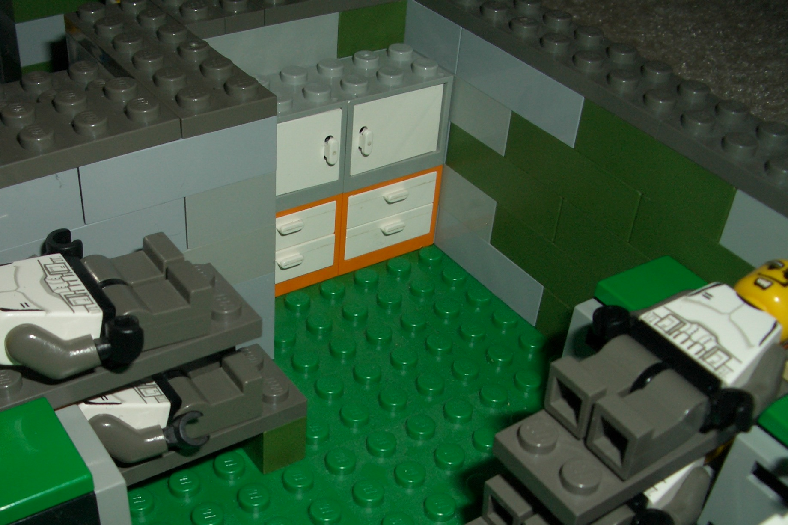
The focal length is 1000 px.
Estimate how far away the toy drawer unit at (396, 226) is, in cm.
20.7
